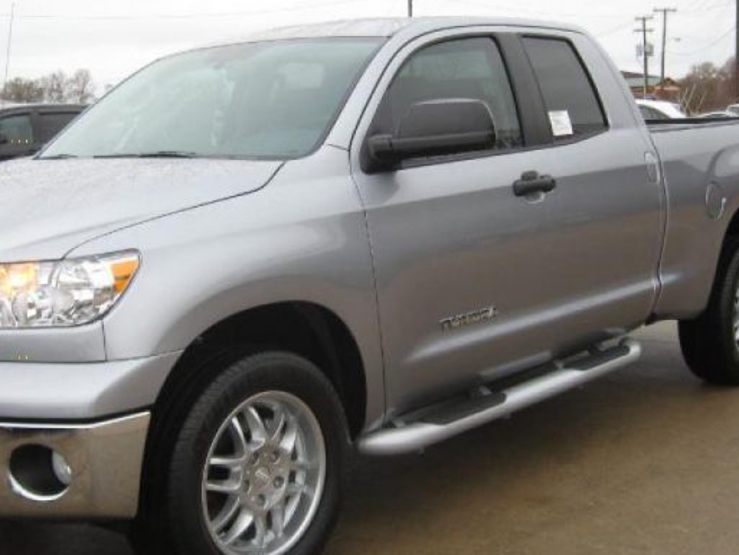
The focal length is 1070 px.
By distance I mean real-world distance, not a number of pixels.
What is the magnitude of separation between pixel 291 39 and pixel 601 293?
5.77 ft

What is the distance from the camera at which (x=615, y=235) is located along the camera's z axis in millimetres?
4864

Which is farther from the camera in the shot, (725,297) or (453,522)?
(725,297)

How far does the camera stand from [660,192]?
519cm

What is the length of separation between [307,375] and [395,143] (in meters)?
0.87

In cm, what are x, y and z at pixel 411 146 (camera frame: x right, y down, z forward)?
(14, -45, 372)

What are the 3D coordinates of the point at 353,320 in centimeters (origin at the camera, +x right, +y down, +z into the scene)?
(-5, 15, 362)

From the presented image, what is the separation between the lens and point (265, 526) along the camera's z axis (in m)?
3.46

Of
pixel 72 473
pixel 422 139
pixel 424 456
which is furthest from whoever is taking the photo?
pixel 424 456

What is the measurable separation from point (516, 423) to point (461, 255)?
1.70 metres

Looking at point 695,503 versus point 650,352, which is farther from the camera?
point 650,352

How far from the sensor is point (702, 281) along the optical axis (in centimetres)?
554

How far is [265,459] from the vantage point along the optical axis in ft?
11.2

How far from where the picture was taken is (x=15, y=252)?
3.02 metres

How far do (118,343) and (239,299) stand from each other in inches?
17.1

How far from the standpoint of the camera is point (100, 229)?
310 cm

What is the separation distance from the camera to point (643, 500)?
4.31 metres

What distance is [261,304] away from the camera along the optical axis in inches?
132

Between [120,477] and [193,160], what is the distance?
131cm

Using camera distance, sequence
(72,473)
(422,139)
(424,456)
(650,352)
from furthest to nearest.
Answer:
(650,352), (424,456), (422,139), (72,473)

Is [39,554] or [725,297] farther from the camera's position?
[725,297]

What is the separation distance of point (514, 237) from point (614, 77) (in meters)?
1.44

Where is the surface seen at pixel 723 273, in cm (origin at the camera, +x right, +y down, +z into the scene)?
(185, -2, 575)
